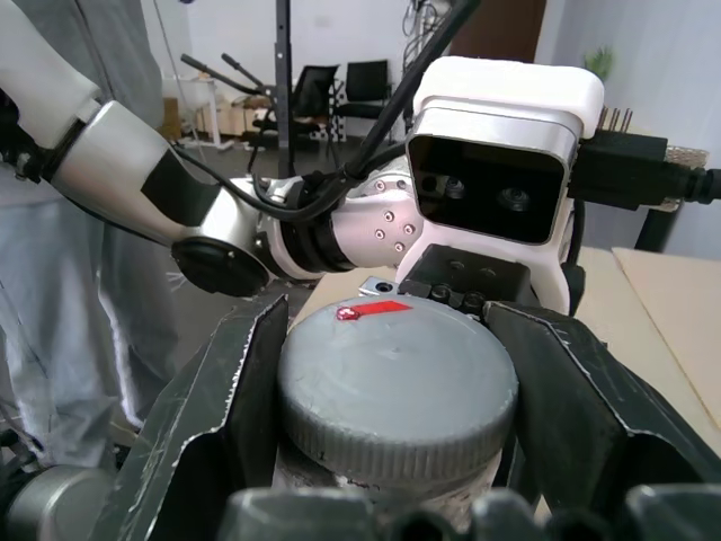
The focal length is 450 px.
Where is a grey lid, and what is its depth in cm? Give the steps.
Location: (394, 383)
Endpoints: (279, 388), (516, 388)
Span in pixels = 516 - 279 = 237 px
Real span ≈ 4.1 cm
Depth = focal length · real span / span in pixels = 450 · 4.1 / 237 = 7.8 cm
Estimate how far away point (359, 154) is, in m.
0.204
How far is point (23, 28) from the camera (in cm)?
23.4
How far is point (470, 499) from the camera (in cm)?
7.5
